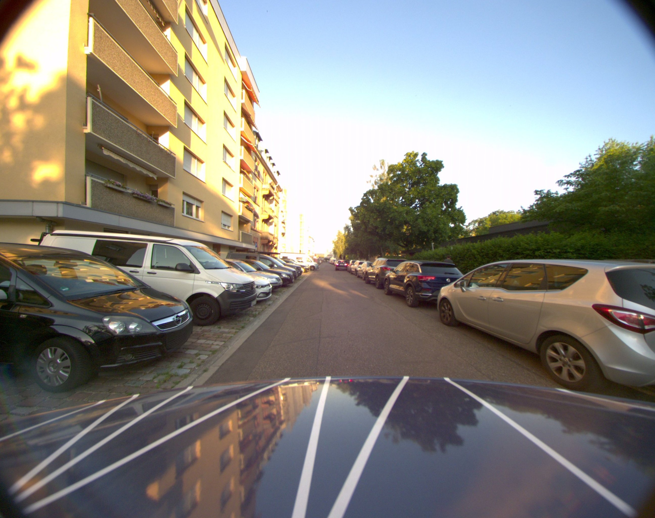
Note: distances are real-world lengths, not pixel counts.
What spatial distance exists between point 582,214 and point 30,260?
16029 millimetres

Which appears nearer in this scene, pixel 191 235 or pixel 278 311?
pixel 278 311

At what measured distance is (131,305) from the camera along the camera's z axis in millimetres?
3434

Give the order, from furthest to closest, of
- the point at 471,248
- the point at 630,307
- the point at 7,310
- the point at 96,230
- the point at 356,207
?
1. the point at 356,207
2. the point at 471,248
3. the point at 96,230
4. the point at 7,310
5. the point at 630,307

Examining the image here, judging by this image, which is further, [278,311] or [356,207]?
[356,207]

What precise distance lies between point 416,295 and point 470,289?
2.30 meters

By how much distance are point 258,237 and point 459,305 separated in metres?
27.6

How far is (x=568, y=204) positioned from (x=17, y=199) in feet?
71.6

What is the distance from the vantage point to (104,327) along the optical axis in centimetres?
280

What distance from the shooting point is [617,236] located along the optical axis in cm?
942

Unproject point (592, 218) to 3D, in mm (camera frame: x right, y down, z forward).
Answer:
(11696, -1892, 10192)

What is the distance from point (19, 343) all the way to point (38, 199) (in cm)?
838

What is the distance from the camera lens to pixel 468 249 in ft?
42.9

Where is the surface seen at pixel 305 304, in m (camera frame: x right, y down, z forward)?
(-0.89, 1.62, 8.74)

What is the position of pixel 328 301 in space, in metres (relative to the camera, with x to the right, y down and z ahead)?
(-0.03, 1.58, 9.12)

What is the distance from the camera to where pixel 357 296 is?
10.3m

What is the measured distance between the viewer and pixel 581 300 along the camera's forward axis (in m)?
2.71

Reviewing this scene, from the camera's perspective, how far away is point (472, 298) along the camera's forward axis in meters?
4.56

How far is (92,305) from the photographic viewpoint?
3142mm

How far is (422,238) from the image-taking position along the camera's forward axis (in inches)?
891

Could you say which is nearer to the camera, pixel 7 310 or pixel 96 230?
pixel 7 310

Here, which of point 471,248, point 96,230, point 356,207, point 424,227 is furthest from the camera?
point 356,207

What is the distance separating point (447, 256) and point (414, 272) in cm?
908
